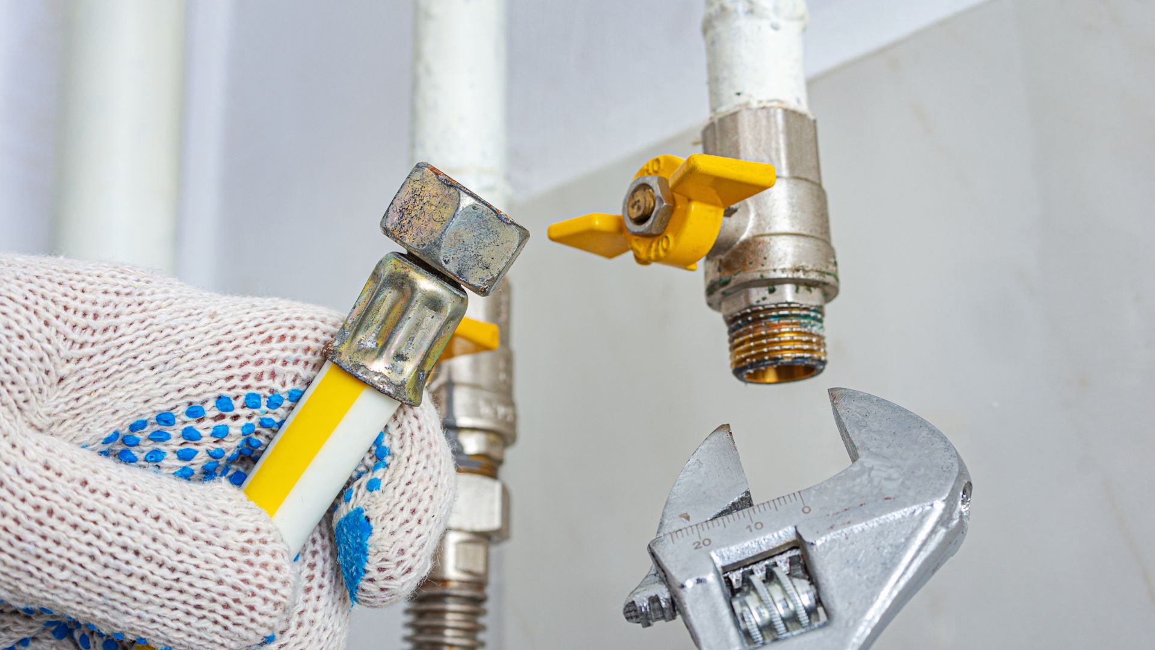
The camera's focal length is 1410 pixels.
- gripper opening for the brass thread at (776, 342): 0.8 in
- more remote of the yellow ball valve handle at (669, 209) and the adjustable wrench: the yellow ball valve handle
